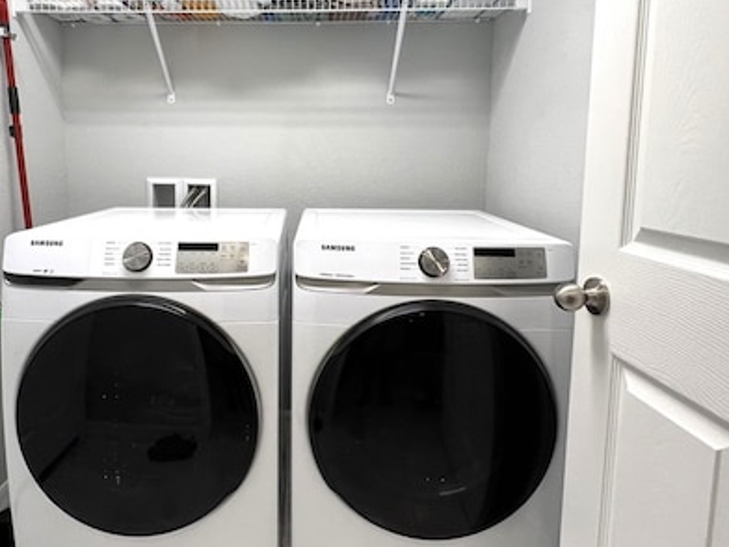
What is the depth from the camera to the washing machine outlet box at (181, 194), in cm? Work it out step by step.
Edge pixels: (148, 192), (217, 193)
Real size across the line of sight ≈ 27.5 cm
Apparent size = √((217 - 148)² + (193 - 192)²) = 69 px
Focal length ≈ 470 px
Depth = focal length × real size / apparent size = 470 × 27.5 / 69 = 187.3 cm
